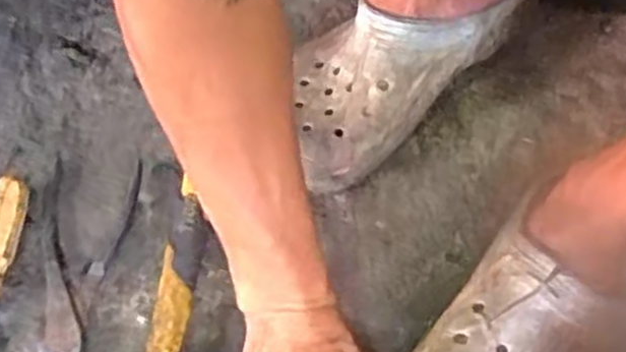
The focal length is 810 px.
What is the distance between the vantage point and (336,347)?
480 millimetres

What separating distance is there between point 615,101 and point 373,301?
26.0 centimetres

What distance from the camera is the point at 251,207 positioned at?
0.452m

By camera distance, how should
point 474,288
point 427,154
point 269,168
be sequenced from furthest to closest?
1. point 427,154
2. point 474,288
3. point 269,168

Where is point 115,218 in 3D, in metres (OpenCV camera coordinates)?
(-0.151, 0.032, 0.626)

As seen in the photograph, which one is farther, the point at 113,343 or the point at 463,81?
the point at 463,81

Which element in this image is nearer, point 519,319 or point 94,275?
point 519,319

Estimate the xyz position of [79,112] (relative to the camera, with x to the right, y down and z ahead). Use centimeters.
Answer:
(-19.3, -5.3, 67.7)

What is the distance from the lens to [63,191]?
63.8 cm

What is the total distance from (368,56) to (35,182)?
0.277m

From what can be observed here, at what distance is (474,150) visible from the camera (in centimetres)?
63.8

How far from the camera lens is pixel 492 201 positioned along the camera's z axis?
0.617 metres

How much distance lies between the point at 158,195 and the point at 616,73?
1.256 feet

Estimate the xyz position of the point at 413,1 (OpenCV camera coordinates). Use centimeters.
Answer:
(7.2, -12.6, 58.4)

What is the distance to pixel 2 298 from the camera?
0.596 meters

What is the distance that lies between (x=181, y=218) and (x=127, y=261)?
2.10 inches

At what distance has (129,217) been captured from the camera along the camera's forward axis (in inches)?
24.54

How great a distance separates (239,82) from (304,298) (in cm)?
14.1

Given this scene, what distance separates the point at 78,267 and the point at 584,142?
0.401 metres

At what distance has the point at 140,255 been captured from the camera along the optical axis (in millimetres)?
612

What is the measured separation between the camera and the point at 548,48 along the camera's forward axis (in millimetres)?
678

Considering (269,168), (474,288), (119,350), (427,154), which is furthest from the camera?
(427,154)
